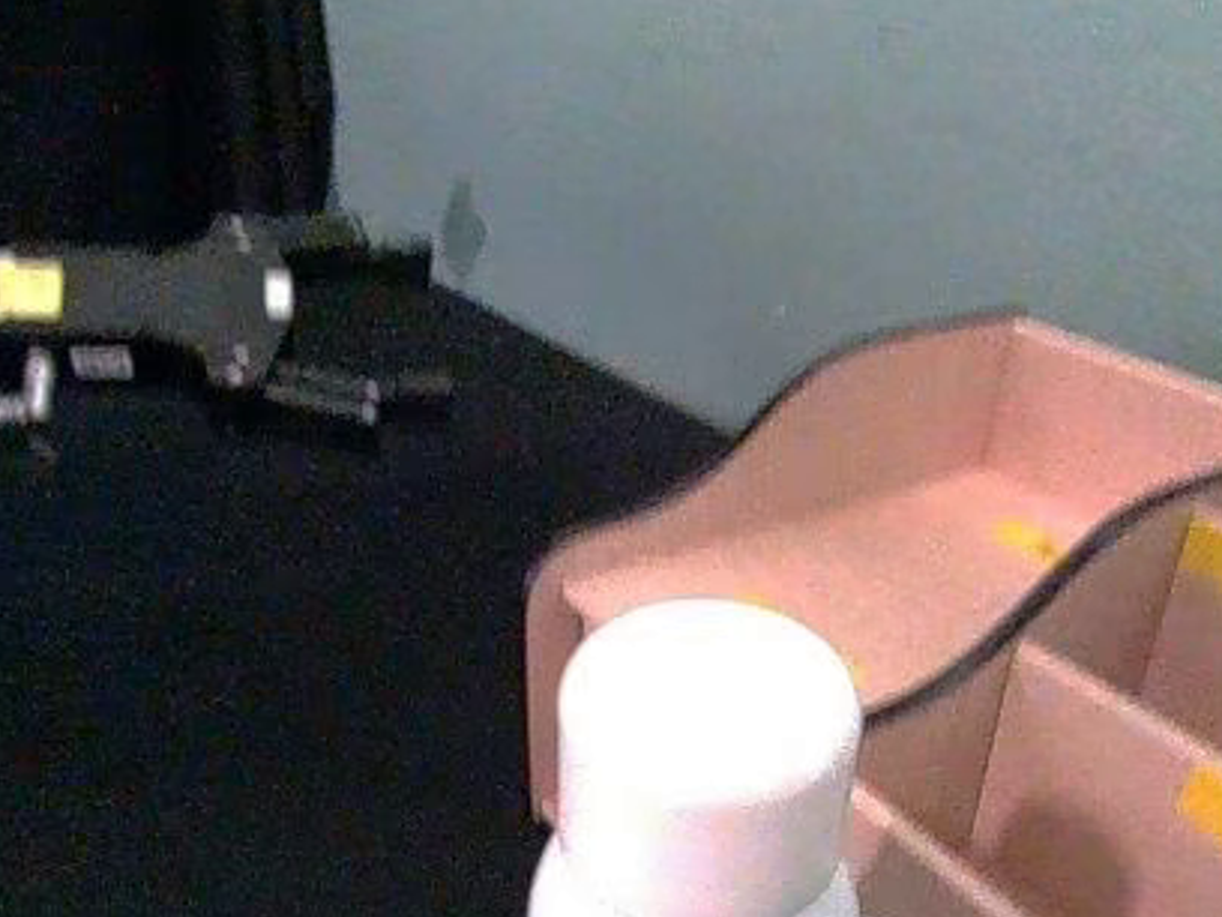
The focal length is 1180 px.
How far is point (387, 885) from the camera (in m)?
0.349
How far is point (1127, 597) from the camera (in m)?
0.293
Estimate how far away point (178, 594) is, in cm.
49.2
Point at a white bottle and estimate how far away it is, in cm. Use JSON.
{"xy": [693, 906], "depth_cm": 12.2}
